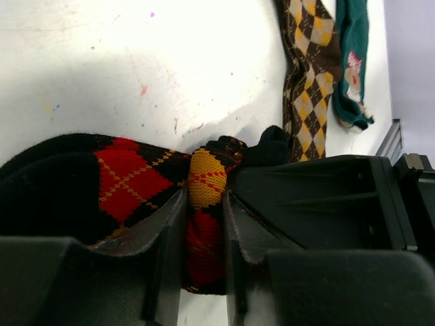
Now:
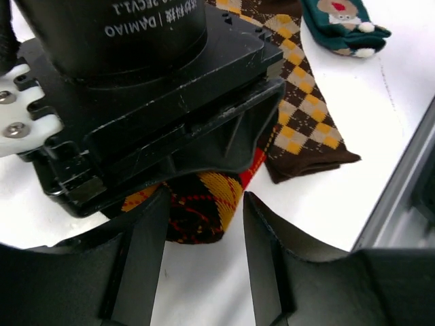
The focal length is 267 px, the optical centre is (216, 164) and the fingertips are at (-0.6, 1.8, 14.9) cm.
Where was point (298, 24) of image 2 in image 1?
[333, 87]
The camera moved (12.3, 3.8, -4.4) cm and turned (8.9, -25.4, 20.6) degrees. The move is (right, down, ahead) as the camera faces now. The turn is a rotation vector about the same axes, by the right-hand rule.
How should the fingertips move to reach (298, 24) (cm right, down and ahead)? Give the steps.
Match in image 1: (333, 87)
Lens distortion: small
With the camera's turn undone = (333, 87) rotated by (-8.9, 25.4, -20.6) degrees = (463, 41)
Disparity in x = 463 - 298 = 165 px
Pixels from centre = 463 - 216 = 247 px
Depth = (focal length * move right - pixels from centre * move ahead) / disparity = (267 * 12.3 - 247 * (-4.4)) / 165 = (3284.1 - (-1086.8)) / 165 = 4370.9 / 165 = 26.5 cm
Right of the camera ≈ 8.3 cm
Down from the camera ≈ -14.1 cm
From the fingertips = (right, down, depth) - fingertips = (8.3, -14.1, 26.5) - (-0.6, 1.8, 14.9) = (8.9, -15.9, 11.6) cm
If I closed now, would that point be between the fingertips? no
